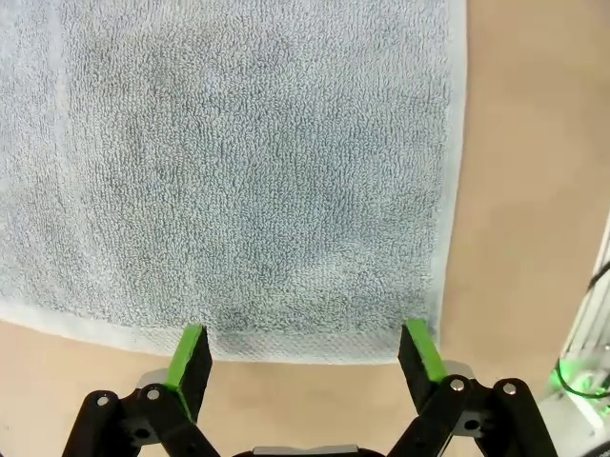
Can you tell how far the light blue-grey towel at (256,162) is from the camera?
129 millimetres
what is distance of the tan table at (535,190) to the camera
127 millimetres
Any idea how far the surface at (254,443) is from the tan table at (535,190)?
210 millimetres
Estimate the camera's range to the surface at (287,321).
154 millimetres
From this vantage point, how far off is the surface at (73,48)?
112 millimetres
What's the depth to the surface at (579,157)?
119 millimetres
What depth would a depth sensor at the camera report for the surface at (254,443)?
190 millimetres
